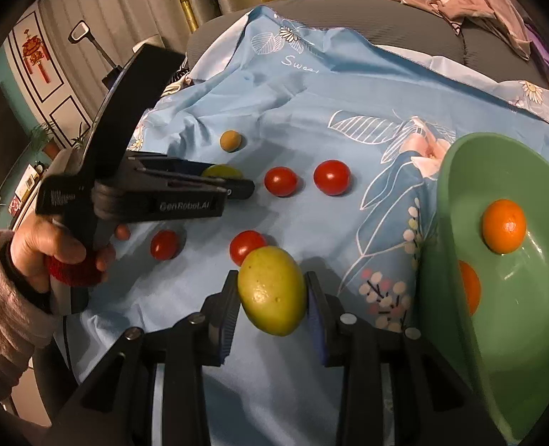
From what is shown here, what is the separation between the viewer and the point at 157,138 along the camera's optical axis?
28.2 cm

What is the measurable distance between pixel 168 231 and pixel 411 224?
193 mm

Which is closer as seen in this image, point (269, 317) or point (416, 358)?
point (416, 358)

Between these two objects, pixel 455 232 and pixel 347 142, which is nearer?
pixel 455 232

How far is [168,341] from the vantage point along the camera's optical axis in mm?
61

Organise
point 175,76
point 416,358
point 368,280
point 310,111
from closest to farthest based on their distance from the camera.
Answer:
point 416,358 < point 368,280 < point 310,111 < point 175,76

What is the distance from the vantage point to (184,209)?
118 mm

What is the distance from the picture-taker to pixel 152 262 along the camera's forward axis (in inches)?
7.34

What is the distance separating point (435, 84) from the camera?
28.2cm

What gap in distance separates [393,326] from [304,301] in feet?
0.159

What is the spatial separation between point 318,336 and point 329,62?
49.1cm

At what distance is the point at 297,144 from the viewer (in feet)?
0.749

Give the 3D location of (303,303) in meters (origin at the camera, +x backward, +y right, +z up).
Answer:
(-0.097, 0.013, -0.038)

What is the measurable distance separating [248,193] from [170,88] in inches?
23.94

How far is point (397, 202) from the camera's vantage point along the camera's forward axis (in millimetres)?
132

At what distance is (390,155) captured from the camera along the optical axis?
0.186 meters

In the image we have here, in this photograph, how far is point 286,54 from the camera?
15.46 inches

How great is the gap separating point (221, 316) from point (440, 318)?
0.300ft

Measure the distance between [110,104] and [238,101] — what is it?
250mm

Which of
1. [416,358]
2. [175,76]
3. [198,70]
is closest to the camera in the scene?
[416,358]

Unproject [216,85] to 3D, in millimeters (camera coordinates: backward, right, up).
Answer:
(-413, -131, 311)

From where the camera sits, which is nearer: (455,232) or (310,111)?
(455,232)

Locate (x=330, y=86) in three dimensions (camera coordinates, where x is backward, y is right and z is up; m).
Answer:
(-0.315, 0.097, 0.237)
